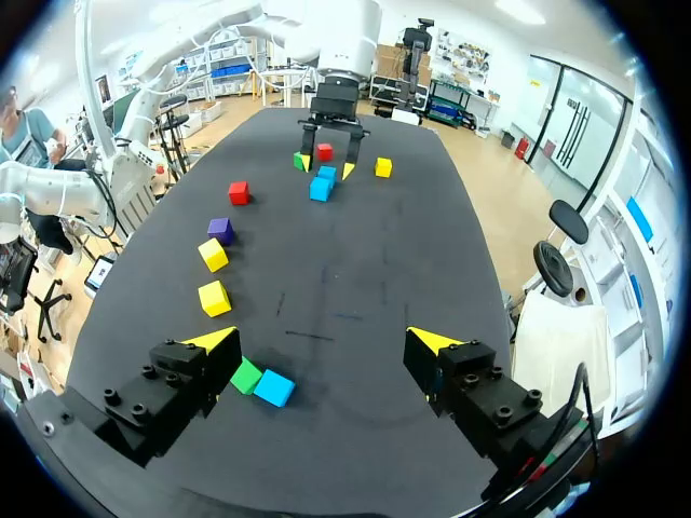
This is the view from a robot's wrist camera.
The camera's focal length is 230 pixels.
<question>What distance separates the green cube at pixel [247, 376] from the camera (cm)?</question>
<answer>19.3cm</answer>
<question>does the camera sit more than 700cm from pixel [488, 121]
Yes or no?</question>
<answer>no</answer>
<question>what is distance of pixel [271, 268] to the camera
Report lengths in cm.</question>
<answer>31.2cm</answer>
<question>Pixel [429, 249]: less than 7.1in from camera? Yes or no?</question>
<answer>no</answer>
